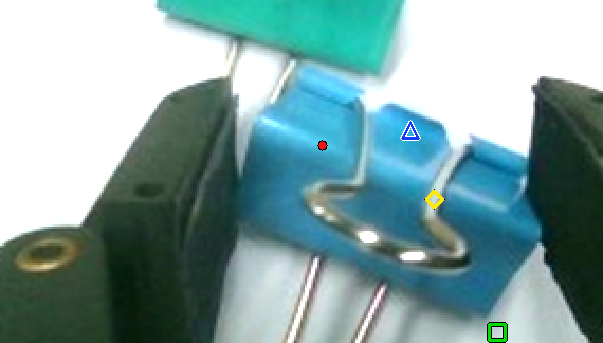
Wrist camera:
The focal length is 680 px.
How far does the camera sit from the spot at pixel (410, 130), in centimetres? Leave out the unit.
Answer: 9.5
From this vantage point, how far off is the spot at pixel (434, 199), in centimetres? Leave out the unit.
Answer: 8.9
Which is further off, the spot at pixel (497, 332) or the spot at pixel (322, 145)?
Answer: spot at pixel (497, 332)
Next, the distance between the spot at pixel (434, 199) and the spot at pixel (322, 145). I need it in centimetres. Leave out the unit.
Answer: 1.6
